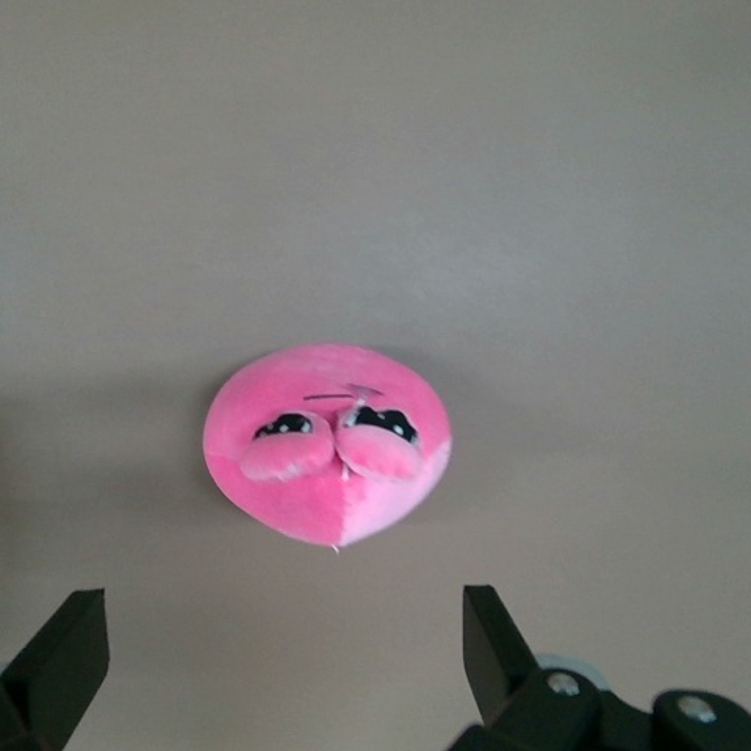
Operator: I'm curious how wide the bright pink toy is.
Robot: Roughly 17.1 cm.
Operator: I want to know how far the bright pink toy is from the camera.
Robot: Roughly 36.5 cm.
